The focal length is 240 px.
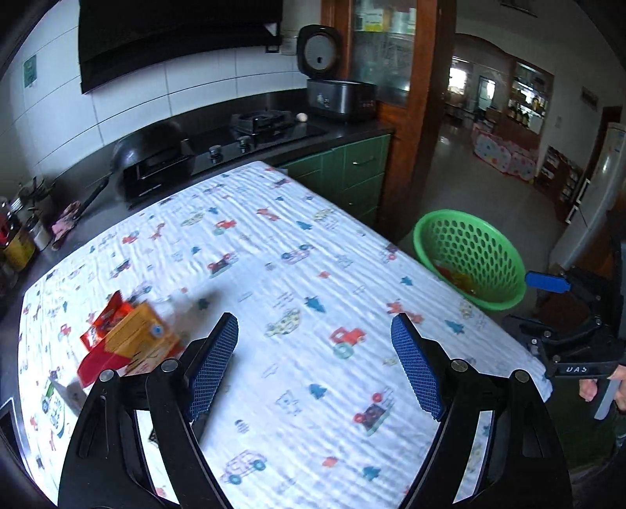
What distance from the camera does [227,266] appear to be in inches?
13.56

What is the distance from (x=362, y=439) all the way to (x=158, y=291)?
1.093 feet

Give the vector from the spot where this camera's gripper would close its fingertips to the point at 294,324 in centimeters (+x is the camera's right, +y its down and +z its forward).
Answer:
(-2.5, 5.2, 15.1)

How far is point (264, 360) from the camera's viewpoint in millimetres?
247

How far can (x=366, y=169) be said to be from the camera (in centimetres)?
104.5

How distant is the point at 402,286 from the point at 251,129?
774mm

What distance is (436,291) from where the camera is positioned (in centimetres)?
31.5

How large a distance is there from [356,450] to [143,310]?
26.5cm

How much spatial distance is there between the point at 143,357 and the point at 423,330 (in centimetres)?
32.9

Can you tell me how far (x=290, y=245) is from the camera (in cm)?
37.8

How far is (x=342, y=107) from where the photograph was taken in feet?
2.943

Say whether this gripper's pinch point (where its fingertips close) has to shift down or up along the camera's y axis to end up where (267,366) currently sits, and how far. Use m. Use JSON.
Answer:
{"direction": "down", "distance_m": 0.090}

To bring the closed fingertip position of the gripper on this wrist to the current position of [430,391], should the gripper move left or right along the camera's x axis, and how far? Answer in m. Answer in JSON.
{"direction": "right", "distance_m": 0.040}

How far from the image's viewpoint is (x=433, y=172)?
2419mm

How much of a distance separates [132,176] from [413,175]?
1.251m

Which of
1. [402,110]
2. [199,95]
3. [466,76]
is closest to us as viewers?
[199,95]

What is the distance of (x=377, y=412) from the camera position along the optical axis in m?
0.205

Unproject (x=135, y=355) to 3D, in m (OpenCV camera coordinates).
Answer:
(-0.187, 0.107, 0.184)

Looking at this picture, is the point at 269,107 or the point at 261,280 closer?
the point at 261,280

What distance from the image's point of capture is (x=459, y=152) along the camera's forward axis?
121.44 inches

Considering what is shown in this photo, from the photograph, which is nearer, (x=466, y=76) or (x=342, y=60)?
(x=342, y=60)

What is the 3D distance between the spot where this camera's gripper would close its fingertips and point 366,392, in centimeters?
15.5

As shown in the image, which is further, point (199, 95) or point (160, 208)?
point (199, 95)

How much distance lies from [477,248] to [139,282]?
714 mm

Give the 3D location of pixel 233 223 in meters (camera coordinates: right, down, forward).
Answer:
(-0.146, -0.052, 0.416)

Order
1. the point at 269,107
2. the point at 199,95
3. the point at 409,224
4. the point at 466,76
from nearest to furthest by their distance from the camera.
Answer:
1. the point at 199,95
2. the point at 269,107
3. the point at 409,224
4. the point at 466,76

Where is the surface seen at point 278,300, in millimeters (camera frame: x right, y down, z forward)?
(-47, 61, 305)
